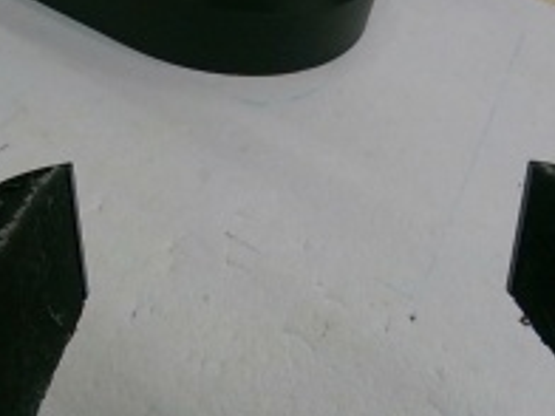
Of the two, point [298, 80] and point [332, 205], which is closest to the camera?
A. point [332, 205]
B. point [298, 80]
A
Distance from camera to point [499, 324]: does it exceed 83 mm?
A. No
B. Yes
B
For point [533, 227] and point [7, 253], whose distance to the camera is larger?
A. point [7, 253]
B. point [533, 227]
B
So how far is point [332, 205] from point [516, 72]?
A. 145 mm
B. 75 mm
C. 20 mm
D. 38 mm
A
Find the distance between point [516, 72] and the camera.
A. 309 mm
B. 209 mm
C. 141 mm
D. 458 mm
A
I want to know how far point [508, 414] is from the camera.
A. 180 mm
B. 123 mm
A
